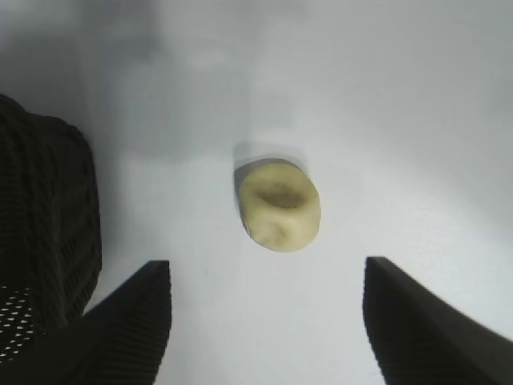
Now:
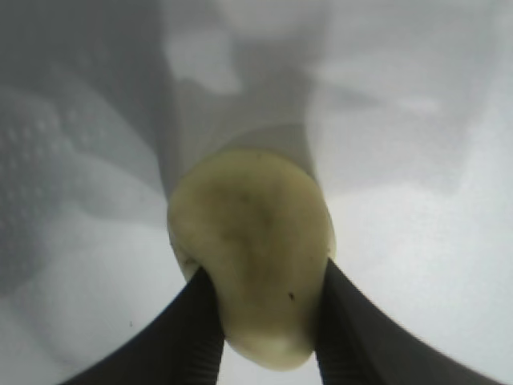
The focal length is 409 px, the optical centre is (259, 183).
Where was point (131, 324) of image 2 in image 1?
[203, 271]
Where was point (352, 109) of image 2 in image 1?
[324, 145]
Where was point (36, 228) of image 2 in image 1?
[165, 207]
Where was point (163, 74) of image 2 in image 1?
[243, 129]
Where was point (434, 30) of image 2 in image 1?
[354, 114]
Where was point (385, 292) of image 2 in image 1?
[345, 245]
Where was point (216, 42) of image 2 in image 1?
[267, 116]
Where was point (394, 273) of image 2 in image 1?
[348, 232]
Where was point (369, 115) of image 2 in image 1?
[331, 148]
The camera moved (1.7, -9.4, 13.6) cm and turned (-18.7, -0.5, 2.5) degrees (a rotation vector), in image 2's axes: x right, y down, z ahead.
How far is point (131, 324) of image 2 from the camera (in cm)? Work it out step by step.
Match in image 1: (203, 271)
Lens distortion: small
Without the rotation = (203, 271) rotated by (18.7, 0.5, -2.5) degrees = (208, 138)
Parallax in y = 138 - 324 = -186 px
Pixels from centre = 138 - 183 = -45 px
Depth = (focal length * move down - pixels from centre * move ahead) / parallax = (409 * (-9.4) - (-45) * 13.6) / (-186) = (-3844.6 - (-612)) / (-186) = -3232.6 / (-186) = 17.4 cm
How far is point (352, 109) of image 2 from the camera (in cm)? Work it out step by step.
Match in image 1: (324, 145)
Lens distortion: small
Without the rotation = (324, 145) rotated by (18.7, 0.5, -2.5) degrees = (329, -3)
Parallax in y = -3 - 109 = -112 px
Pixels from centre = -3 - 183 = -186 px
Depth = (focal length * move down - pixels from centre * move ahead) / parallax = (409 * (-9.4) - (-186) * 13.6) / (-112) = (-3844.6 - (-2529.6)) / (-112) = -1315 / (-112) = 11.7 cm
